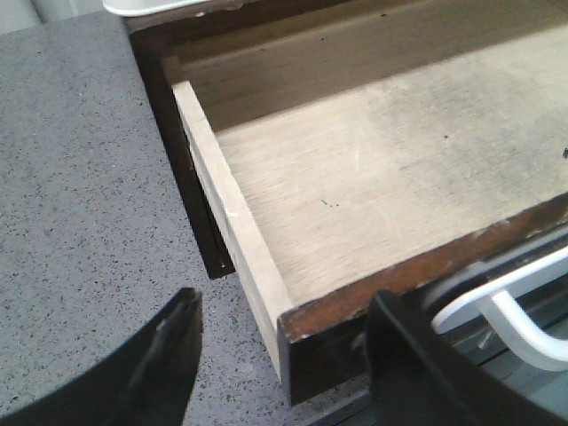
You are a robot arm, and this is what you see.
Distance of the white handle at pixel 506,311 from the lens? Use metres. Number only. 0.154
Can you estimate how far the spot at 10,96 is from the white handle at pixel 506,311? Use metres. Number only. 0.559
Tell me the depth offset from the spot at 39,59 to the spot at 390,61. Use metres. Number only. -0.254
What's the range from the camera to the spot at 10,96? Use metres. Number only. 0.515
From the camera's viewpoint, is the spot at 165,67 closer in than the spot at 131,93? yes
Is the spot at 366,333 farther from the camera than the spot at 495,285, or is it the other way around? spot at 495,285
